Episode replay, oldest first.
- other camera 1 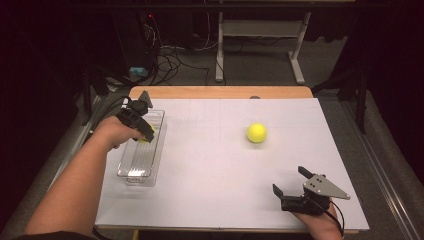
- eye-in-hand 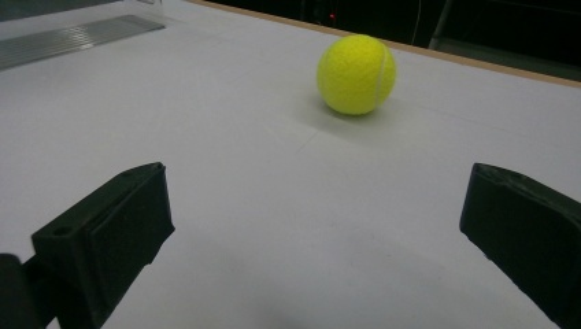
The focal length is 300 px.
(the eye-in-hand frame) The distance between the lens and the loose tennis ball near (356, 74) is 23 centimeters.
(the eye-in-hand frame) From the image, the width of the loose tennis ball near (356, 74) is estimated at 6 centimeters.
